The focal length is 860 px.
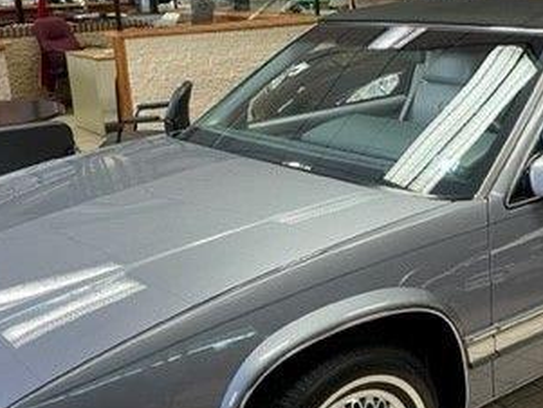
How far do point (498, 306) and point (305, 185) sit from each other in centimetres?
60

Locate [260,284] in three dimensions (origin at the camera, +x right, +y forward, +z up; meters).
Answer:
(-0.02, 1.81, -0.17)

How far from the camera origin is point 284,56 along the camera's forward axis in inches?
123

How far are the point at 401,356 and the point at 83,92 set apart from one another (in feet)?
21.5

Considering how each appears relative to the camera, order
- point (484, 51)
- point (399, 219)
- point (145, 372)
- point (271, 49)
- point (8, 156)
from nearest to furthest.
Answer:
point (145, 372) → point (399, 219) → point (484, 51) → point (8, 156) → point (271, 49)

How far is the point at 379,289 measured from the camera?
6.42 ft

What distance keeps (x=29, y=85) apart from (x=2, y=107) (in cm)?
508

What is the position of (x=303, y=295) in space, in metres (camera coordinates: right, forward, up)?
(0.07, 1.85, -0.20)

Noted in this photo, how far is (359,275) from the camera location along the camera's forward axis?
76.1 inches

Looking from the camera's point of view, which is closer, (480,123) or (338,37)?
(480,123)

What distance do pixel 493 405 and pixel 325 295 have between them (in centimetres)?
128

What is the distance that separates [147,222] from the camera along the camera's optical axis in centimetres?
217

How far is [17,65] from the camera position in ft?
31.9

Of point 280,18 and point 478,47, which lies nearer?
point 478,47

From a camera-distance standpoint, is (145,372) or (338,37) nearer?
(145,372)

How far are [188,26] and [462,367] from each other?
5.83 metres

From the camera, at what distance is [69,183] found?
2583 millimetres

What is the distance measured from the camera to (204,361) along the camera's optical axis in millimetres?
1717

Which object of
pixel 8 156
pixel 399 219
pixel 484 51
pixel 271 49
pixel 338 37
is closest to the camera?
pixel 399 219

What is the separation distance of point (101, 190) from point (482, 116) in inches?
42.9

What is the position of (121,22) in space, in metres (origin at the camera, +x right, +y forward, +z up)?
(-1.40, 8.19, 1.71)

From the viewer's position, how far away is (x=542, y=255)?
2257mm

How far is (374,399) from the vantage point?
2.07 meters
